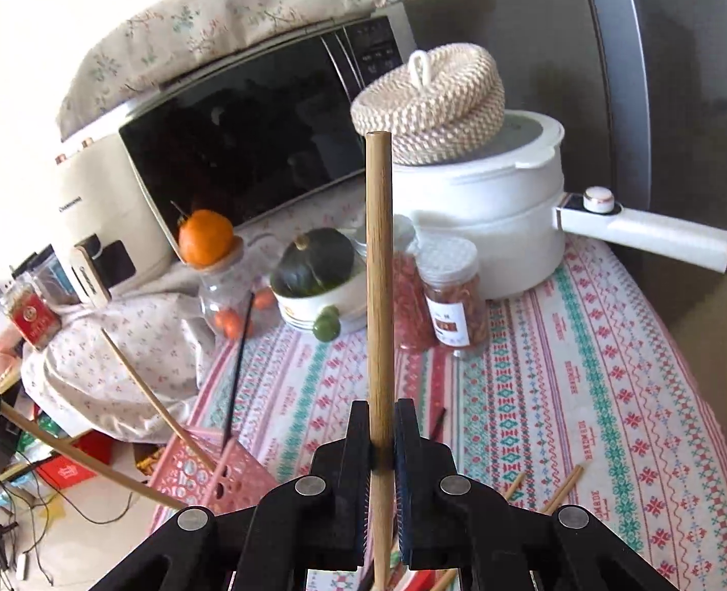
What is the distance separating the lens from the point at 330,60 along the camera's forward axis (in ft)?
1.61

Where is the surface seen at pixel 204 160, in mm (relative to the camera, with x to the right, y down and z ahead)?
(-244, -206, 510)

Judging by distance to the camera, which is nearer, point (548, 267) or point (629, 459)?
point (629, 459)

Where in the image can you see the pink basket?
(213,468)

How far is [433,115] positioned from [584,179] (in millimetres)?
349

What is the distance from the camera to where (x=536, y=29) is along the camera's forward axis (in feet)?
1.39

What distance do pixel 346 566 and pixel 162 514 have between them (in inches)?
15.84

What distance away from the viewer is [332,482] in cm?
8.1

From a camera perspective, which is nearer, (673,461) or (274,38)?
(673,461)

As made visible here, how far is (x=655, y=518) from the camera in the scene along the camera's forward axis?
18.3 centimetres

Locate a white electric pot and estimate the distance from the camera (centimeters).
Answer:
[484, 210], 35.5 centimeters

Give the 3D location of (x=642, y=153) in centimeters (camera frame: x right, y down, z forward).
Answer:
(36.9, -19.5, 37.3)

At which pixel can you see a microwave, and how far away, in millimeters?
[249, 138], 520 millimeters

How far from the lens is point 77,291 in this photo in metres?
0.59

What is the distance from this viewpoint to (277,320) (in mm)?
554

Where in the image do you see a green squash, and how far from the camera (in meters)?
(316,271), 0.455 meters

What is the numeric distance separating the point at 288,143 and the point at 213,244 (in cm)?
20.1

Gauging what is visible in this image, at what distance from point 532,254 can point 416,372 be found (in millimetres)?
187

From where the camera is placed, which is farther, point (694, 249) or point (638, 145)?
point (638, 145)

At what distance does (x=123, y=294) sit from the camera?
596 millimetres

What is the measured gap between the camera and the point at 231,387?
46.4 cm

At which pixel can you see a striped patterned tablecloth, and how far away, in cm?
[587, 373], 31.8 cm
